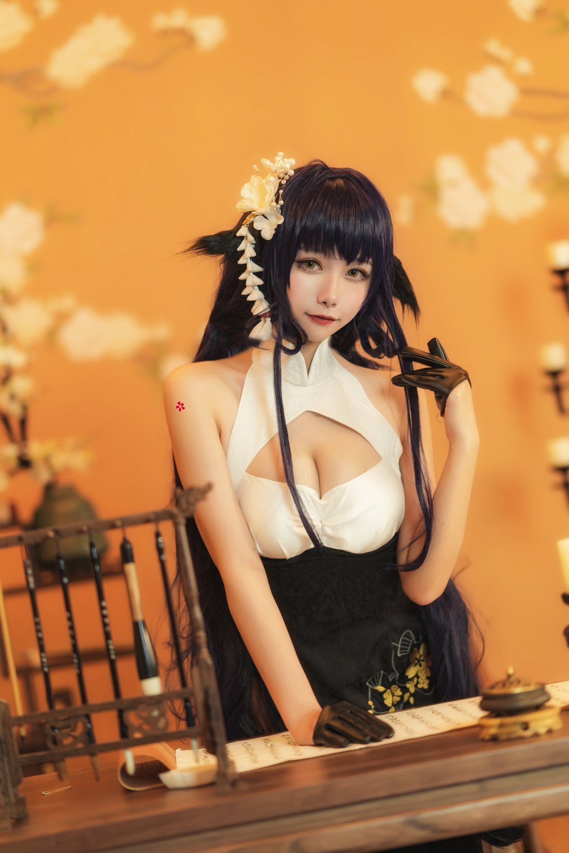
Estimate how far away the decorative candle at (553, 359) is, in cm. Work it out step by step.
Endpoints: (553, 342), (553, 372)
Real size ≈ 6.4 cm
Size in the image = 372 − 342 = 30 px
Focal length ≈ 2010 px
Distance = focal length × real size / size in the image = 2010 × 6.4 / 30 = 428.8 cm
